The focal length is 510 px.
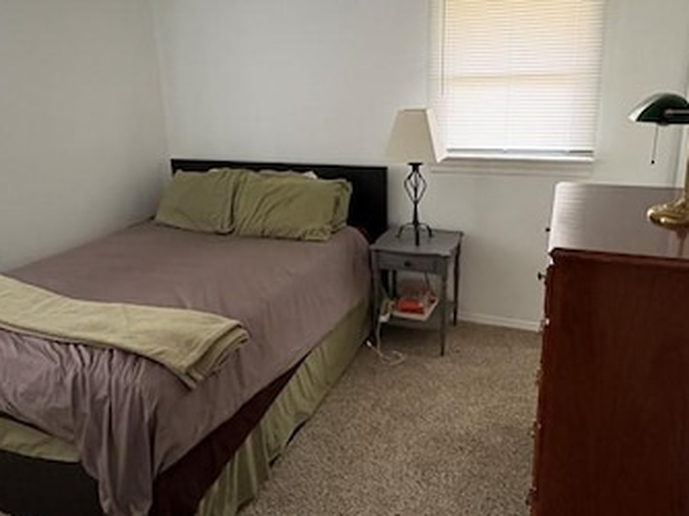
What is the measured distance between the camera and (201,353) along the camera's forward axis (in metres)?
1.61

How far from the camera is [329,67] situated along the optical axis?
3.02 metres

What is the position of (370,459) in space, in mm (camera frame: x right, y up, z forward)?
(100, -783, 2128)

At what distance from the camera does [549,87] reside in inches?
104

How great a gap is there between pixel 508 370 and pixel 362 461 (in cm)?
100

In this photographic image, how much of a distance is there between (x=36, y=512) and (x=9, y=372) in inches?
20.9

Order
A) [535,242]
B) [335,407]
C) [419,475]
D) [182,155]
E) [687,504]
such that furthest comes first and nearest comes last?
[182,155], [535,242], [335,407], [419,475], [687,504]

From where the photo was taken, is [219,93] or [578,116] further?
[219,93]

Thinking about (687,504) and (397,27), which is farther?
(397,27)

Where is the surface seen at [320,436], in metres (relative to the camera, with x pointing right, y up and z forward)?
(-0.10, -0.74, 2.26)

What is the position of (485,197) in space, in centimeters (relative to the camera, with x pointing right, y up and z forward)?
(81, 37, 293)

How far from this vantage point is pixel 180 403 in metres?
1.54

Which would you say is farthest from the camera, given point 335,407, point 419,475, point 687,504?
point 335,407

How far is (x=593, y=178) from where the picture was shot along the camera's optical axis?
2696mm

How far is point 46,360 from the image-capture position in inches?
64.5

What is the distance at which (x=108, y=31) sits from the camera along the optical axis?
3103 millimetres

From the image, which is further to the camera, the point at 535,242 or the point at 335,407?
the point at 535,242

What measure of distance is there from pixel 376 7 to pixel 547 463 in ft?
8.00

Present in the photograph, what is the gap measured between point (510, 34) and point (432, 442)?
2.05 meters

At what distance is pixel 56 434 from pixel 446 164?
2.26 m

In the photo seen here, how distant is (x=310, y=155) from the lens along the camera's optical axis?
3.26m

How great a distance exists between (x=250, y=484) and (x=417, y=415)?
2.69 feet

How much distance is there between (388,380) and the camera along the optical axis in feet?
8.70
